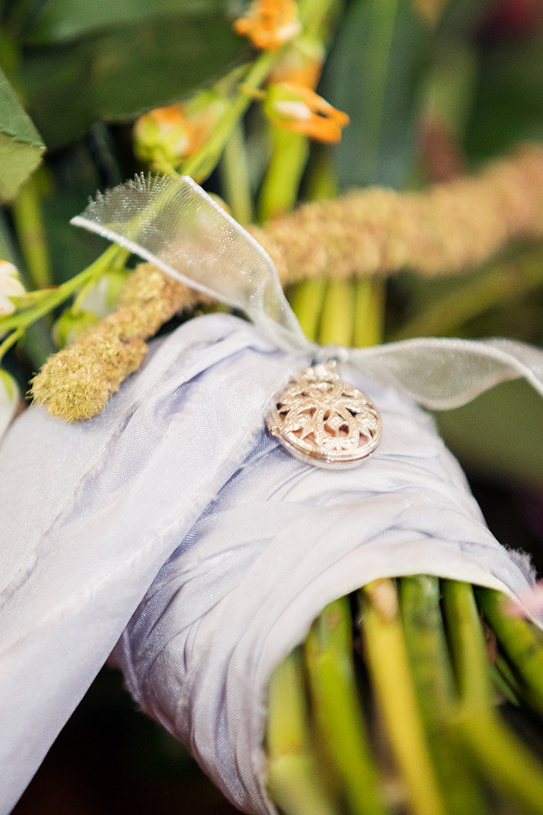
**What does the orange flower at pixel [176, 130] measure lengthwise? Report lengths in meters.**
~0.022 meters

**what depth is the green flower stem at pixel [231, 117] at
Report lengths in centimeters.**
~17.1 centimeters

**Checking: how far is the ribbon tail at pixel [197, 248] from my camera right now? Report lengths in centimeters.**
~14.4 centimeters

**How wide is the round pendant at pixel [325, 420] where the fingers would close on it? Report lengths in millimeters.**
~19 millimeters

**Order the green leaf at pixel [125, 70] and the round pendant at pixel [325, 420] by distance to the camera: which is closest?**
the round pendant

